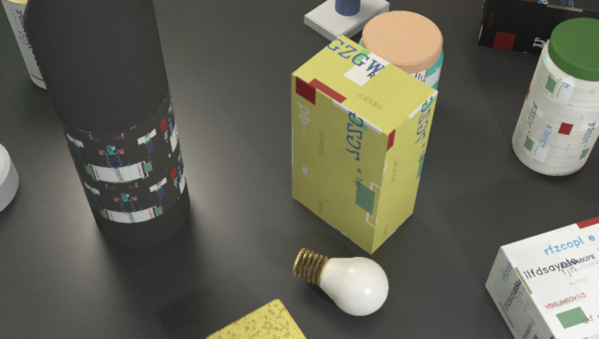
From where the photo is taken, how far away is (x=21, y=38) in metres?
0.737

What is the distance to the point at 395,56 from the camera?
0.673 metres

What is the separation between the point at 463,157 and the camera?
2.419 feet

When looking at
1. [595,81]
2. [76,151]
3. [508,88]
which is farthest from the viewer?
[508,88]

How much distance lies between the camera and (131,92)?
1.736ft

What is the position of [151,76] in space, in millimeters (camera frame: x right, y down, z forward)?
(-106, -66, 538)

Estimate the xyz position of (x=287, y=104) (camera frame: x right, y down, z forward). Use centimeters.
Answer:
(-1.3, -6.8, 78.1)

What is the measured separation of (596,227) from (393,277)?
0.562ft

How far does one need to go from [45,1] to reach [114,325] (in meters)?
0.277

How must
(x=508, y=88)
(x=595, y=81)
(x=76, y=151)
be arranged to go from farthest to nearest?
(x=508, y=88)
(x=595, y=81)
(x=76, y=151)

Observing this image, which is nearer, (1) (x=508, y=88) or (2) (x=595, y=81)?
(2) (x=595, y=81)

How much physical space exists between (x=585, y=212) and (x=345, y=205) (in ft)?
0.759

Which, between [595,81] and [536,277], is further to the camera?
[595,81]

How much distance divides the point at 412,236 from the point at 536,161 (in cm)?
14.2

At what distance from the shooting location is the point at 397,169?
59.5 cm

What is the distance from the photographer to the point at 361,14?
84.7 cm

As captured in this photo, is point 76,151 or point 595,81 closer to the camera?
point 76,151

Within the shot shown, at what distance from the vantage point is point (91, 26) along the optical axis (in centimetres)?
48.3

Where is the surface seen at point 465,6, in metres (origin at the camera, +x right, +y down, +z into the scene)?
(0.193, -0.191, 0.880)

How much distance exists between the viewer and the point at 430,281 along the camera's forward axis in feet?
2.136

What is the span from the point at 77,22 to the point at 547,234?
0.391 metres

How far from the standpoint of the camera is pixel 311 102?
58.4 cm

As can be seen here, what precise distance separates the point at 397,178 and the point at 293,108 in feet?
0.331
